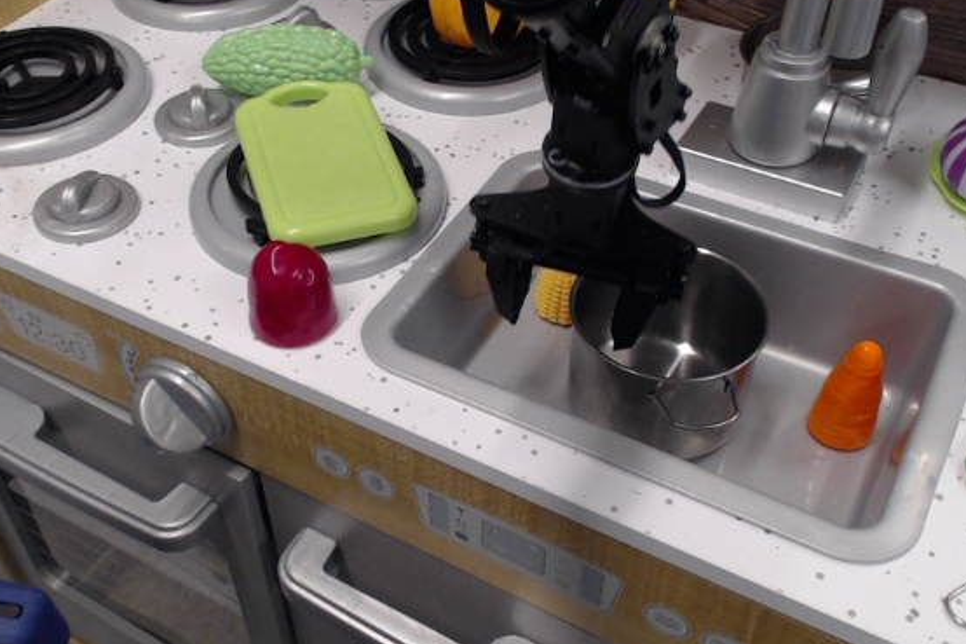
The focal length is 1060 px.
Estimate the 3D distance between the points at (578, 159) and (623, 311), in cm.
8.8
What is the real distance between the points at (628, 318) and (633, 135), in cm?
10.9
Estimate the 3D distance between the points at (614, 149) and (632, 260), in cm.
8.1
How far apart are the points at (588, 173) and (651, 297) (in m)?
0.075
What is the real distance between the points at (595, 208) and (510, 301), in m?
0.080
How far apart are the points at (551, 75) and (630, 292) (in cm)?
11.1
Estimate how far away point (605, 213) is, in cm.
45.3
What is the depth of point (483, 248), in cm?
50.3
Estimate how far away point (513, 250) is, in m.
0.494
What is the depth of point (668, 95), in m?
0.416
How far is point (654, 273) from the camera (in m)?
0.480
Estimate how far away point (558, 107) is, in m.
0.423
